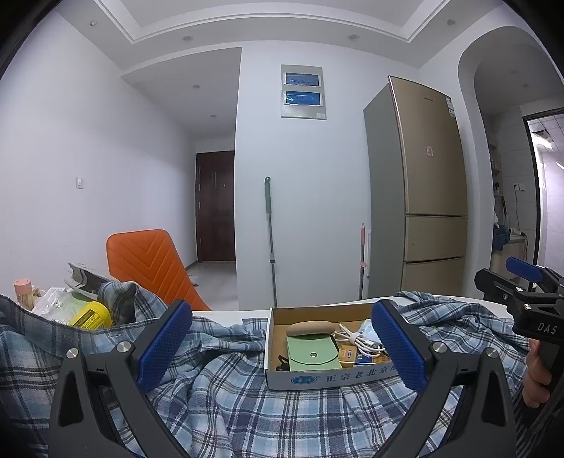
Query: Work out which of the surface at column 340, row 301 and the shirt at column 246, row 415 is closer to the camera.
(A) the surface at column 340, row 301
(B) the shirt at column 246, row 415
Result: (B)
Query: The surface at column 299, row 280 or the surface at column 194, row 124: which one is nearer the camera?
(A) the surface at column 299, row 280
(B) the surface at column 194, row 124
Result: (A)
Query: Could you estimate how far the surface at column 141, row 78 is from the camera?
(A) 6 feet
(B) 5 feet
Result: (B)
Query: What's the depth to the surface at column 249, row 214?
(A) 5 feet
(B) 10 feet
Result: (A)
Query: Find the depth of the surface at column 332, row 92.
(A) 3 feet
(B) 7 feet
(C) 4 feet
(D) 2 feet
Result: (C)
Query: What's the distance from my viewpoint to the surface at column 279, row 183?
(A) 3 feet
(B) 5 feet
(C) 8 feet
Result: (B)
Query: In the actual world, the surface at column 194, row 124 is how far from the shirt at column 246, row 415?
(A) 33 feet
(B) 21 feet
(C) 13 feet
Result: (C)
